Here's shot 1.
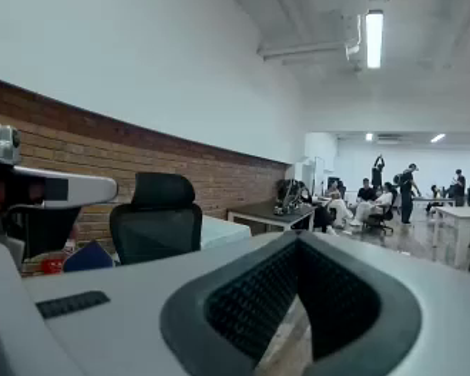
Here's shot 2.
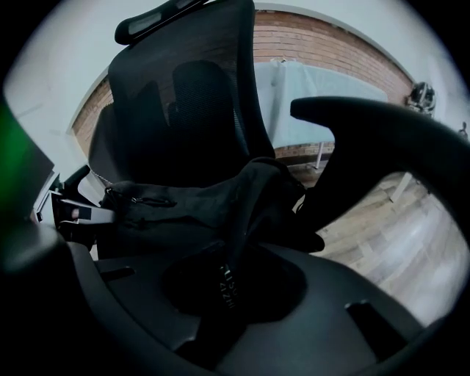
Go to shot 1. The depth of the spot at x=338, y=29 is 2.04 m.
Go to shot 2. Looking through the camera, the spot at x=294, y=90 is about 0.25 m away.
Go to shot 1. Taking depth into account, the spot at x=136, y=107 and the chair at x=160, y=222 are 0.76 m apart.
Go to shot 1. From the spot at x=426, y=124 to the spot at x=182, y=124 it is 3.54 m.
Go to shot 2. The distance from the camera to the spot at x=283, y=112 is 0.29 m.
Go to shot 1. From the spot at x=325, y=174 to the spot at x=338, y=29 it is 3.70 m.
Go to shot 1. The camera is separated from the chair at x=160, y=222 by 1.06 m.
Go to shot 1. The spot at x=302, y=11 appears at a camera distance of 1.90 m.
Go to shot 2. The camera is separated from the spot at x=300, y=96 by 0.26 m.
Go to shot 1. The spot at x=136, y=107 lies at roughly 1.33 m from the camera.
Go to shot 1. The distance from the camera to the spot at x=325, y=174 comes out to 5.14 m.
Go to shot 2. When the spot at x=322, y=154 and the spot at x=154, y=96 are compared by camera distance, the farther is the spot at x=322, y=154.
